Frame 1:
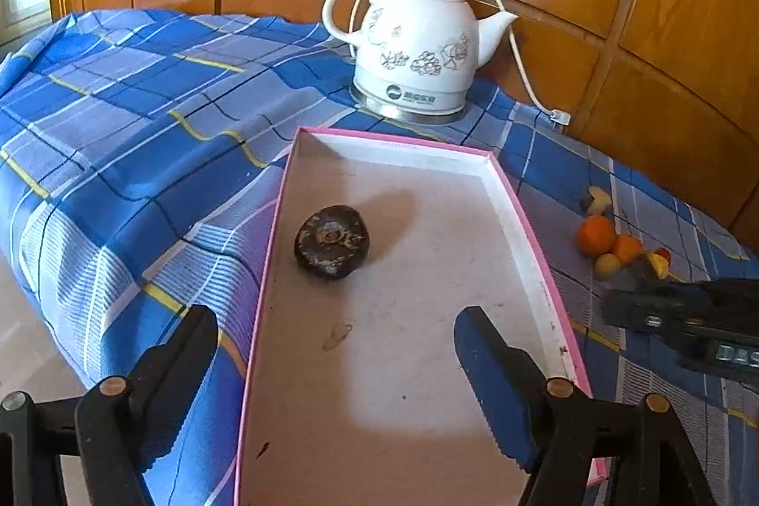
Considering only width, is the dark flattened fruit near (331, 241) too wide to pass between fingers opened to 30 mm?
yes
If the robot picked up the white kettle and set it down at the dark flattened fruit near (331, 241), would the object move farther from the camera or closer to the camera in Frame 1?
closer
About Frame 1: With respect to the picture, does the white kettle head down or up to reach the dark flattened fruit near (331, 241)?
down
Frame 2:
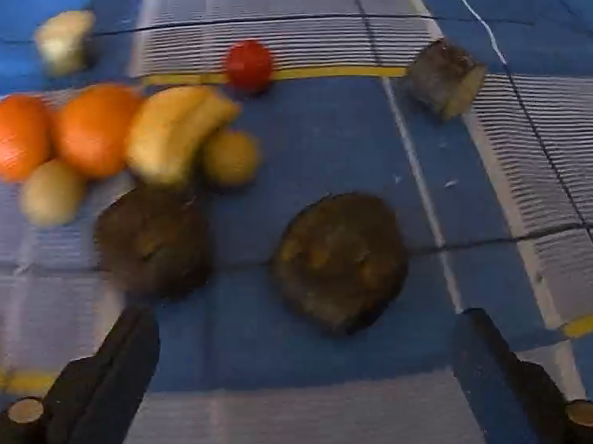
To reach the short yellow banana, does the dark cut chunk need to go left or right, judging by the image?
left
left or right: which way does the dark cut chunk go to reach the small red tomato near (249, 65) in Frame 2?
left
